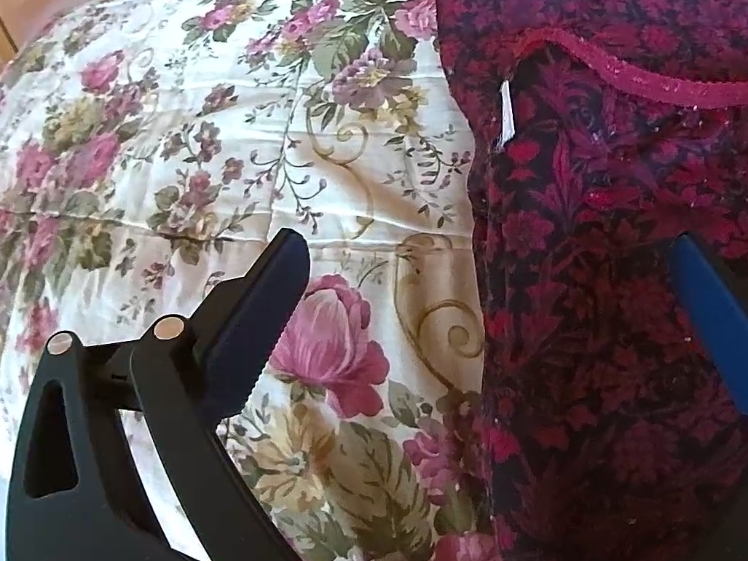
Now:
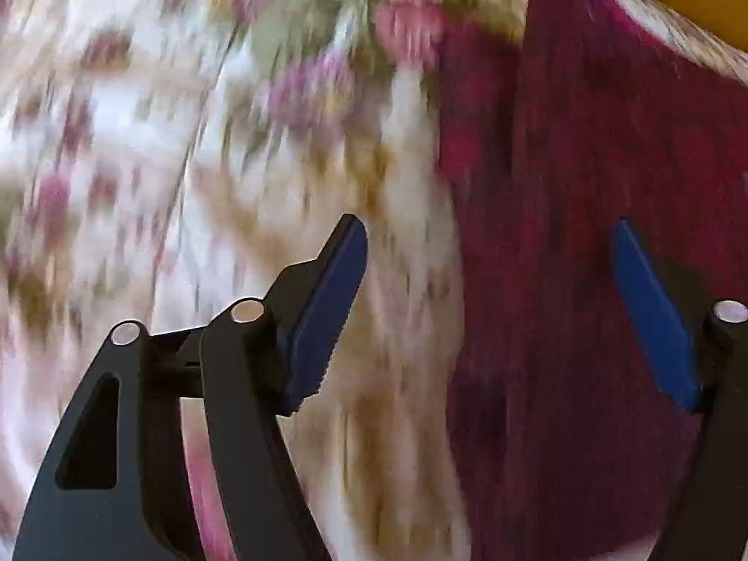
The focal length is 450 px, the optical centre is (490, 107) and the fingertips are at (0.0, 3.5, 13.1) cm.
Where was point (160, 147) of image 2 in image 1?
[267, 133]
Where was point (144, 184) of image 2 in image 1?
[259, 156]
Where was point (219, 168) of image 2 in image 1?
[306, 132]
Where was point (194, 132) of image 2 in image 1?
[287, 118]
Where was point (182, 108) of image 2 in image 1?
[276, 109]
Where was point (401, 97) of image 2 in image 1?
[422, 56]
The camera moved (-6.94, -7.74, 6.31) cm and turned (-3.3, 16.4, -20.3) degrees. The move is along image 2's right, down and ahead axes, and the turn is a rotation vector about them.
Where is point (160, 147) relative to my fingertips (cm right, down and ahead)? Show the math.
Match in image 1: (267, 133)
Lens distortion: too large to triangulate
Estimated depth ≈ 15.0 cm
Right of the camera ≈ -13.8 cm
Down from the camera ≈ 1.7 cm
Offset = (right, down, depth) − fingertips = (-13.8, 1.7, 15.0) − (0.0, 3.5, 13.1) = (-13.8, -1.8, 1.9) cm
Between the fingers? no
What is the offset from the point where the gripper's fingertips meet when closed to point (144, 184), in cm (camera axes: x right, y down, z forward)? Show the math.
Match in image 1: (259, 156)
Lens distortion: too large to triangulate
Estimated depth ≈ 13.7 cm
Right of the camera ≈ -13.7 cm
Down from the camera ≈ 3.0 cm
Offset = (right, down, depth) − fingertips = (-13.7, 3.0, 13.7) − (0.0, 3.5, 13.1) = (-13.7, -0.5, 0.6) cm
Between the fingers? no
